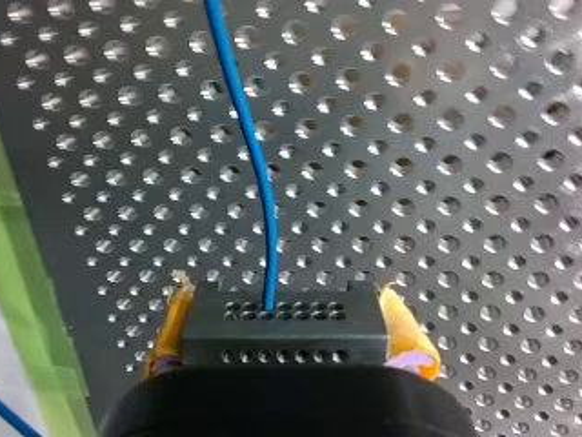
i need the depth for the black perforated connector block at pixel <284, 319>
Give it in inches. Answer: about 4.1 inches
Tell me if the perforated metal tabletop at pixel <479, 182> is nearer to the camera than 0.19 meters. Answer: no
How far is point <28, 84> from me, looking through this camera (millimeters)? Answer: about 257 millimeters
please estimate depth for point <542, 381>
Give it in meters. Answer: about 0.292 meters
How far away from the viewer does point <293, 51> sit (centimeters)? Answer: about 22.9 centimeters
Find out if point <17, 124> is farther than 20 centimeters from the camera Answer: yes
